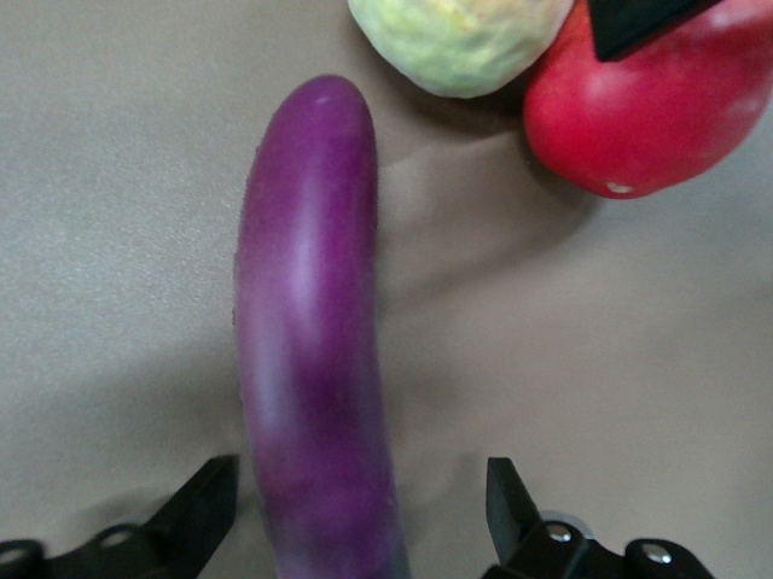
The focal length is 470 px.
Looking from the camera, should the label 'the apple located at column 646, row 115 is on the right of the eggplant located at column 312, row 350' be rejected?

No

Suppose the apple located at column 646, row 115 slid a tiny bit left within the picture. Would its on-screen distance from the eggplant located at column 312, row 350 grow?

No

Which of the eggplant located at column 312, row 350 or the apple located at column 646, row 115 survives longer if the picture is cropped upward from its bottom?

The apple

